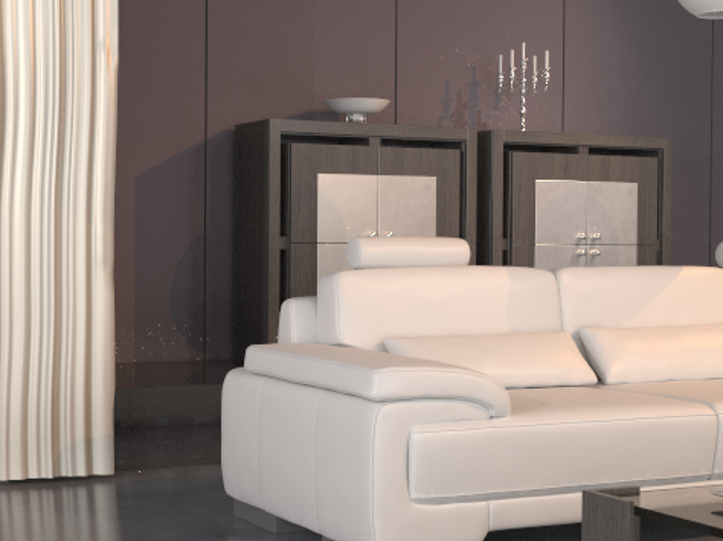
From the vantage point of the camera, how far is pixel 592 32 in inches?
283

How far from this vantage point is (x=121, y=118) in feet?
19.4

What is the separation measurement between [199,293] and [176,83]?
0.96 meters

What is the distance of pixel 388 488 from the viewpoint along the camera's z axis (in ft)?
11.0

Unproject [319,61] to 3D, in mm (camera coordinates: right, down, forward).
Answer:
(-200, -986, 6386)

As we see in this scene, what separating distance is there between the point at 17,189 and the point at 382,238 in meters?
1.28

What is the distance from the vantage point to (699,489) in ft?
10.5

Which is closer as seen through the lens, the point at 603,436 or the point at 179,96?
the point at 603,436

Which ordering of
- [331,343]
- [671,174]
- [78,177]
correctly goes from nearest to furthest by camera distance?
[331,343] → [78,177] → [671,174]

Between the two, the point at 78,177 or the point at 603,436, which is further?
the point at 78,177

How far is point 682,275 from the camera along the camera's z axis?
4.69 meters

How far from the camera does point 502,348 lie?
13.6 ft

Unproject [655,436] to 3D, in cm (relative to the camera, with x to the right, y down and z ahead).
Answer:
(78, 45, 373)

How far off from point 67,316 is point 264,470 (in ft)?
3.78

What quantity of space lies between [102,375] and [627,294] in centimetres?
180

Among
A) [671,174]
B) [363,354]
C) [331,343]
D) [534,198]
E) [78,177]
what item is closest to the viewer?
[363,354]

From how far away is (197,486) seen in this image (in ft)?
15.0

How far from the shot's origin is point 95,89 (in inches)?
184

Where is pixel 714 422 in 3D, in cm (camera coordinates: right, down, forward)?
(97, 42, 383)

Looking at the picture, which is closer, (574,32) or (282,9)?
(282,9)

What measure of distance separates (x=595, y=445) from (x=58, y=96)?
2.17m

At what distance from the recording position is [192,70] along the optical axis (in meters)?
6.07

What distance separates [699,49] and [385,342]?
13.6ft
